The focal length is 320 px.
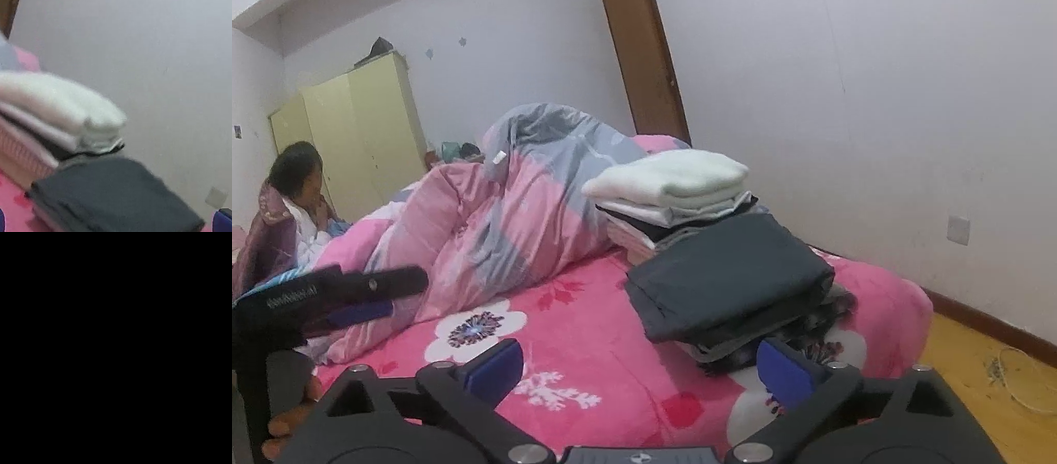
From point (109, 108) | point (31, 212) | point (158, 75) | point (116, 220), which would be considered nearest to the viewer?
point (116, 220)

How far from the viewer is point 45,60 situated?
1.858 m

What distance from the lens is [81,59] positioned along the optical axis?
1.713 meters

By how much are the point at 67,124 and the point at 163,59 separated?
3.176 feet

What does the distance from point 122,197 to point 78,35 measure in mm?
1332

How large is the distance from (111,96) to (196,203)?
65.5 cm

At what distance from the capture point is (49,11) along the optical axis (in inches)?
72.60

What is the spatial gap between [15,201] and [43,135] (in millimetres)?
147

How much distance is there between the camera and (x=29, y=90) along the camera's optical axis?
0.615 metres

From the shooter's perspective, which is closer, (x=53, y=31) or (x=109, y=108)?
(x=109, y=108)

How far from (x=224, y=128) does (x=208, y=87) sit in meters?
0.187

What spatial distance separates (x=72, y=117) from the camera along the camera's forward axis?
0.582 metres

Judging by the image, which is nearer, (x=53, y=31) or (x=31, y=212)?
(x=31, y=212)

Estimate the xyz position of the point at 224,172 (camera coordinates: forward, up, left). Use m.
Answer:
(1.322, -0.235, -0.460)

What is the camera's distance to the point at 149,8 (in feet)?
4.895

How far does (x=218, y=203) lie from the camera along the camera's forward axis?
133.0 cm

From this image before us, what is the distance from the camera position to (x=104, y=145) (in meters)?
0.688

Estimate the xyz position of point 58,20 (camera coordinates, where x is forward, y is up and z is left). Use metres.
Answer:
(1.807, 0.554, 0.328)

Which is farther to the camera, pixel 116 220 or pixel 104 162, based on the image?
pixel 104 162

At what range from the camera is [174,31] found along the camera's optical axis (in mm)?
1430

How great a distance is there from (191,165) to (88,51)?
79.0 centimetres

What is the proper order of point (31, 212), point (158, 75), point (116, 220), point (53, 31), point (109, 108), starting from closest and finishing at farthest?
point (116, 220) → point (31, 212) → point (109, 108) → point (158, 75) → point (53, 31)

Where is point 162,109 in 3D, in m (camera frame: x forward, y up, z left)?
(1.470, 0.028, -0.212)
